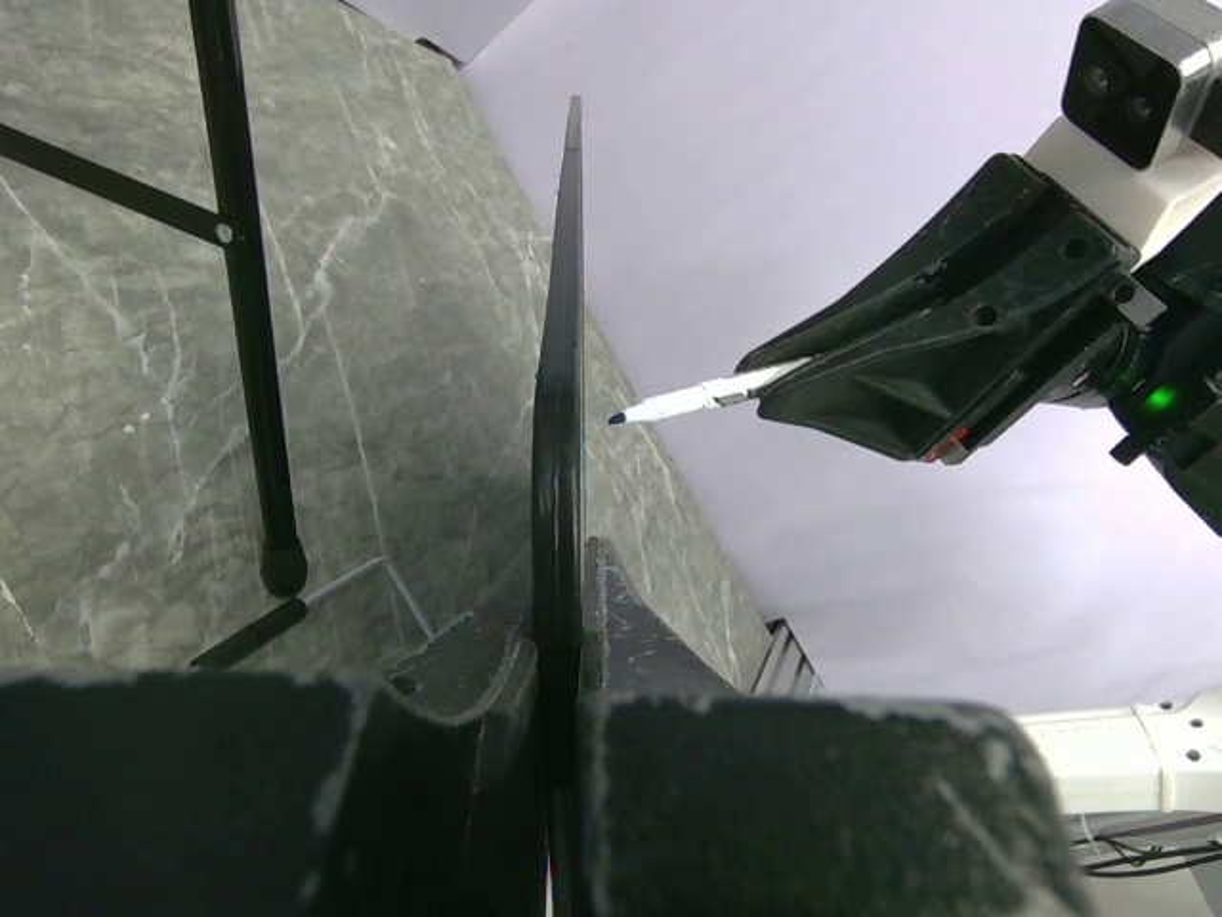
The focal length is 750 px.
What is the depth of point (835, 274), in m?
0.721
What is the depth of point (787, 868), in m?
0.030
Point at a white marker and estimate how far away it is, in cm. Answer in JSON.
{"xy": [718, 392], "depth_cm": 25.1}
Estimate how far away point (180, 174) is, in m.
0.400
